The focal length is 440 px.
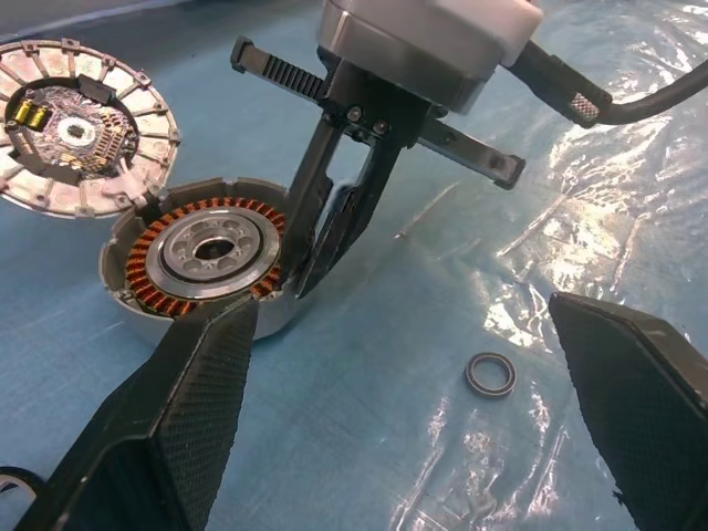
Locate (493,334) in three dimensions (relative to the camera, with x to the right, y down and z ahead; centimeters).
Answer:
(6.2, 3.0, 19.4)

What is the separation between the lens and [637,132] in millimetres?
314

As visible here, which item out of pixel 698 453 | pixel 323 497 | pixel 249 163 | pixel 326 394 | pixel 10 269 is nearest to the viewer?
pixel 698 453

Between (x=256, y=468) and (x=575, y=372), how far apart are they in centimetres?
11.6

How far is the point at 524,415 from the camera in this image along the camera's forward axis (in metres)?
0.168

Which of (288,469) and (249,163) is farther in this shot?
(249,163)

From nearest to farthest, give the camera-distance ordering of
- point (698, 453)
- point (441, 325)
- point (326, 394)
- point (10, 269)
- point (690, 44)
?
point (698, 453)
point (326, 394)
point (441, 325)
point (10, 269)
point (690, 44)

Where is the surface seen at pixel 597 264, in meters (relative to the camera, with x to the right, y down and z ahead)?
(0.126, -0.001, 0.223)

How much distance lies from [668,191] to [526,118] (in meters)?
0.114

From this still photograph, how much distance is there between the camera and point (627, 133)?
0.313m

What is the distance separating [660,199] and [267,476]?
0.879ft

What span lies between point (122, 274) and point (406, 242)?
0.139m

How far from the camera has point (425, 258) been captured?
227 mm

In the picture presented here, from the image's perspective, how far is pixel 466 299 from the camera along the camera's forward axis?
0.208 meters

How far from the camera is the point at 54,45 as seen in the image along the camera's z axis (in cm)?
19.1

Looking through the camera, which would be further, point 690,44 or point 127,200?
point 690,44

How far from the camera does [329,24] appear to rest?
0.390 ft

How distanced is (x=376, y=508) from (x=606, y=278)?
15.9 centimetres

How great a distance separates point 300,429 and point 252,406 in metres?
0.022

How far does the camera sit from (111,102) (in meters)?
0.201

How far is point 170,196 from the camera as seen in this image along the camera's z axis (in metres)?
0.204

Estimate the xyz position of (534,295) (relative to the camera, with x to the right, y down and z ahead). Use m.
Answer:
(0.087, 0.014, 0.210)

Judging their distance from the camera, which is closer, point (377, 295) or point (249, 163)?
point (377, 295)
